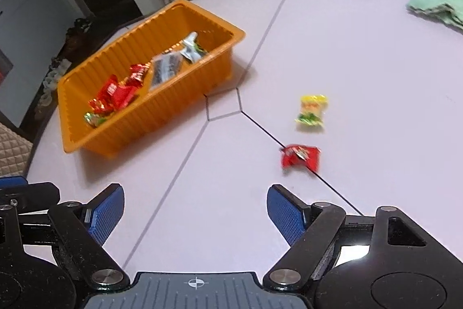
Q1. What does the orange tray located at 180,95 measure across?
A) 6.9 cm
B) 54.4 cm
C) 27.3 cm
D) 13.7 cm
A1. C)

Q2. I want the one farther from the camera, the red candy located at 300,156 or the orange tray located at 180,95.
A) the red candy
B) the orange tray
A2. B)

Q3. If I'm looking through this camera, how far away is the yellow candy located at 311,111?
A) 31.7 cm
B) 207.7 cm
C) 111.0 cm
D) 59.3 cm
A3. A)

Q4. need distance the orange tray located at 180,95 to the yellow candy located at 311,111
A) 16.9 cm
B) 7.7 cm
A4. A)

